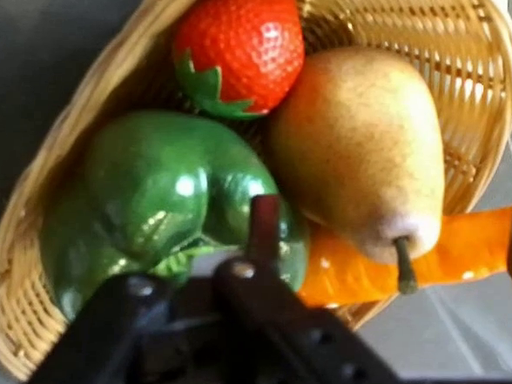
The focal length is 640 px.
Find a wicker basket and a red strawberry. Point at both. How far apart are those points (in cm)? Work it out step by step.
Wicker basket: pixel (494, 19), depth ≈ 20.1 cm
Red strawberry: pixel (241, 45), depth ≈ 18.8 cm
Difference across the image ≈ 7.9 cm
Depth difference = 20.1 - 18.8 = 1.3 cm
Total distance = √(difference across the image² + depth difference²) = √(7.9² + 1.3²) = 8.0 cm
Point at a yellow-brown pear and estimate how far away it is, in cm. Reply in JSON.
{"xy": [367, 141], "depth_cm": 19.8}
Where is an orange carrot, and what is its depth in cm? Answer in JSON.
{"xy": [468, 246], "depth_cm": 21.2}
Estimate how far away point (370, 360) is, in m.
0.091
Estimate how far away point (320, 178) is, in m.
0.205
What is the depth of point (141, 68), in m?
0.206
